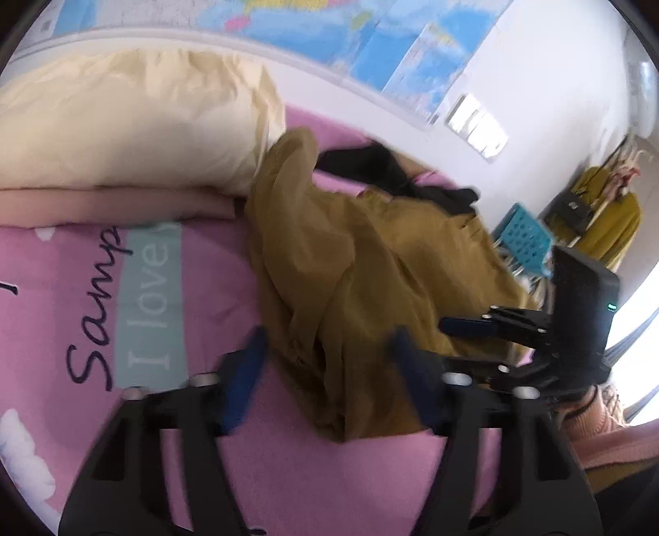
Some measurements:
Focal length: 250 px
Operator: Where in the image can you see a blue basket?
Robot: (523,235)
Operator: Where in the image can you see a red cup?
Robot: This image doesn't seem to have a red cup in it.
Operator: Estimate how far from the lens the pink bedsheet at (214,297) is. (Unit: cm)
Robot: Maybe 16.4 cm.
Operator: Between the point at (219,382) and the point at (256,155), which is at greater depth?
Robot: The farther one is the point at (256,155).
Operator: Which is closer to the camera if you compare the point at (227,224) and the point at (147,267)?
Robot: It looks like the point at (147,267) is nearer.
